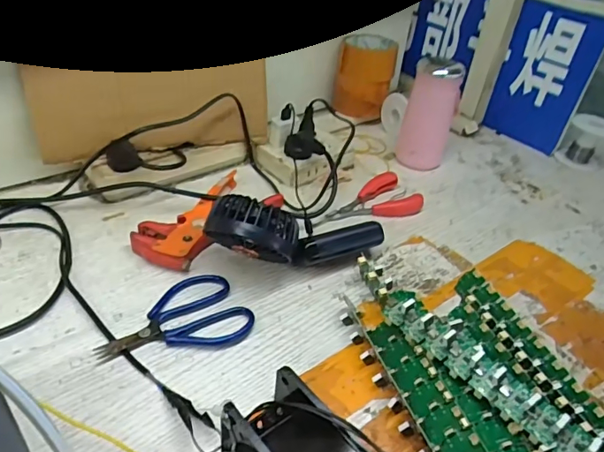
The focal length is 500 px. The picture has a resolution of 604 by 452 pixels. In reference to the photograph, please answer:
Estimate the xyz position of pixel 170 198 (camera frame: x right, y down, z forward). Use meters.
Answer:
(-0.150, -0.032, 0.566)

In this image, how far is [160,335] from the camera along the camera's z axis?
0.41 meters

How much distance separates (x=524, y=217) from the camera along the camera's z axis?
0.60 m

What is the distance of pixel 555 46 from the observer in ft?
2.21

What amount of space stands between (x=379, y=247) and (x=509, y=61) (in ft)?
1.29

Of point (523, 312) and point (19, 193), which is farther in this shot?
point (19, 193)

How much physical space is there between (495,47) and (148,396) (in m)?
0.64

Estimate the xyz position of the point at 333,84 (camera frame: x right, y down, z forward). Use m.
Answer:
(0.048, -0.212, 0.743)

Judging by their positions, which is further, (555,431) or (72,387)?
(72,387)

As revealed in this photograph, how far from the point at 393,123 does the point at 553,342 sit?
388mm

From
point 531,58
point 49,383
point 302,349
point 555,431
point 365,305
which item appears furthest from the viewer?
point 531,58

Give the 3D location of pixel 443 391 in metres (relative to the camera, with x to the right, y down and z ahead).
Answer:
(0.105, 0.123, 0.368)

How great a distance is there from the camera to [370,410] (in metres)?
0.38

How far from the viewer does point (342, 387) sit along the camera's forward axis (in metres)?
0.40

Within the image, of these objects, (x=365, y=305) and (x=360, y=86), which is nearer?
(x=365, y=305)

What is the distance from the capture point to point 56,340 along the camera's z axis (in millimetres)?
405

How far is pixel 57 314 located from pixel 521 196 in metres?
0.55

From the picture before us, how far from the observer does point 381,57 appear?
69.7 centimetres

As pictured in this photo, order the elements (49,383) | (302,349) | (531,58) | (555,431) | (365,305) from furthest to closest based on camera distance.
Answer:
(531,58) → (365,305) → (302,349) → (49,383) → (555,431)

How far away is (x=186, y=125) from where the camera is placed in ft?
1.91

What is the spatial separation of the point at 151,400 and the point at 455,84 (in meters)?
0.49

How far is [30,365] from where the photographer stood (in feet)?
1.25

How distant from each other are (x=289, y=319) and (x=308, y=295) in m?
0.04
